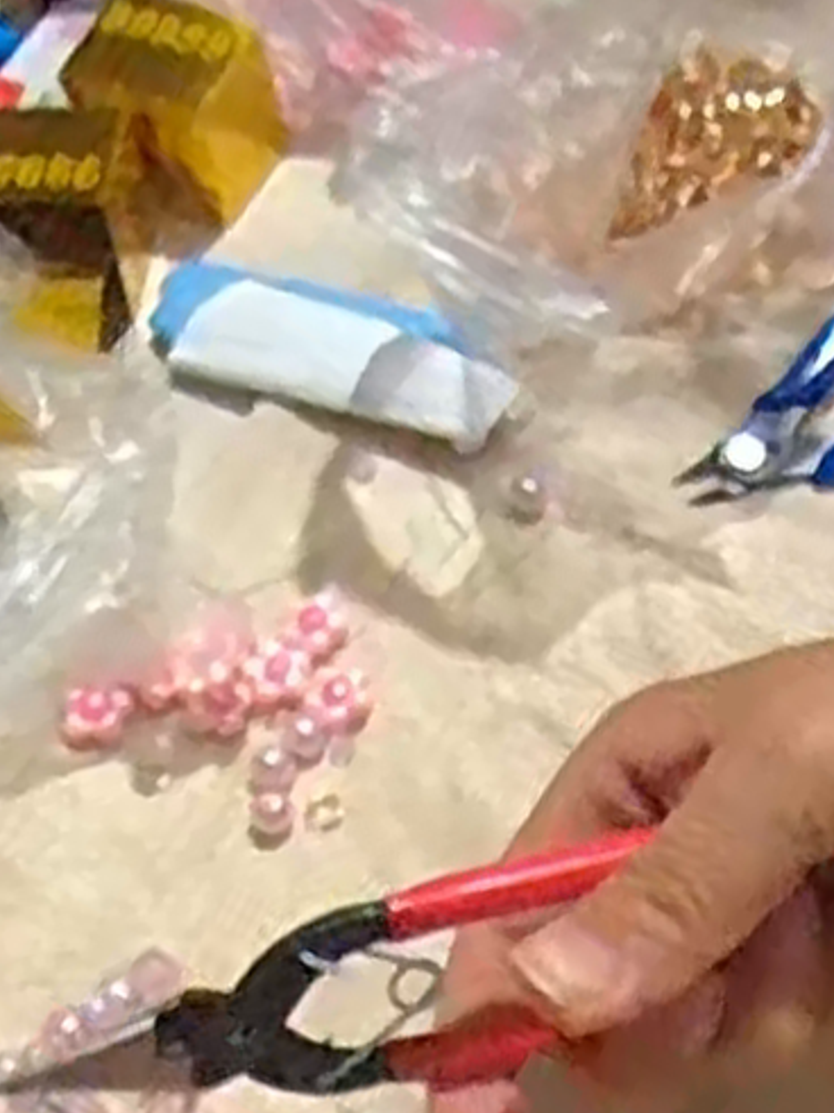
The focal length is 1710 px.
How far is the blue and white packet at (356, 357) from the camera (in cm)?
44.2
